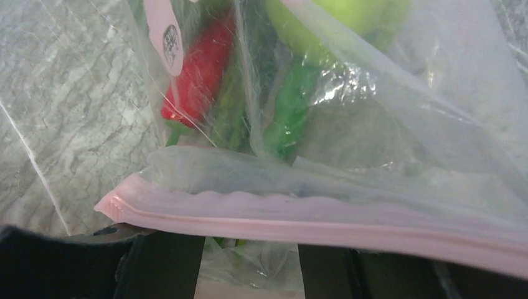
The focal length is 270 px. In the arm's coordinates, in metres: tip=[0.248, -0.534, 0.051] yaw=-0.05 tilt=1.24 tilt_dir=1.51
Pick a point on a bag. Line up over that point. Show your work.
Bag: at (342, 110)
Spot straight below the gripper: (252, 194)
Offset right in the image: about 0.064 m
Offset up in the image: about 0.062 m
Image right, in the arm's axes = (cos(yaw), sin(yaw)) = (cos(-0.05), sin(-0.05)) = (0.999, -0.050)
Image up, in the arm's axes = (-sin(yaw), cos(yaw)) = (0.050, 0.999)
Move = offset right * image right + offset up * image up = 0.064 * (0.999, -0.050) + 0.062 * (0.050, 0.999) = (0.067, 0.059) m
New position = tip + move = (0.248, -0.534) + (0.067, 0.059) = (0.315, -0.475) m
Length of the move = sqrt(0.067^2 + 0.059^2) = 0.089 m
Lined up before the move (within 0.02 m)? 0.089 >= 0.02, so no
